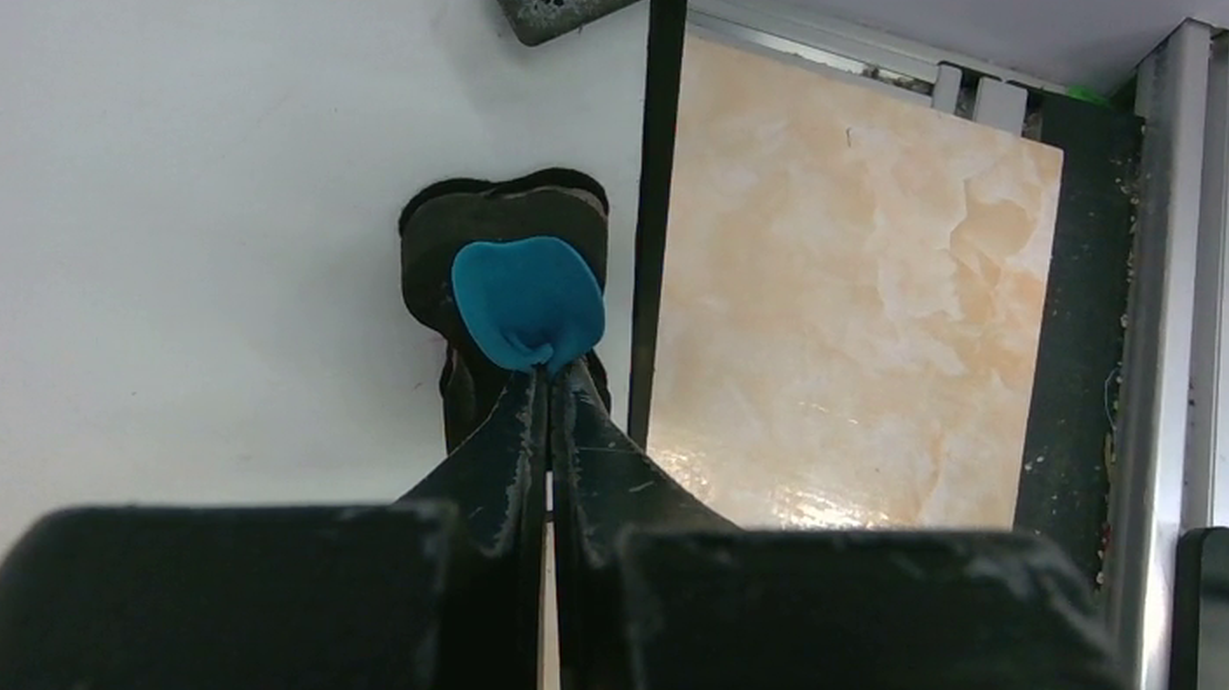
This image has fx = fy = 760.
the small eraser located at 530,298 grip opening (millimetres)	23
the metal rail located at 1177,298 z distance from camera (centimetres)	28
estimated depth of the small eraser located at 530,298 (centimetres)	12
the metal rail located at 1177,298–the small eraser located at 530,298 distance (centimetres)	29
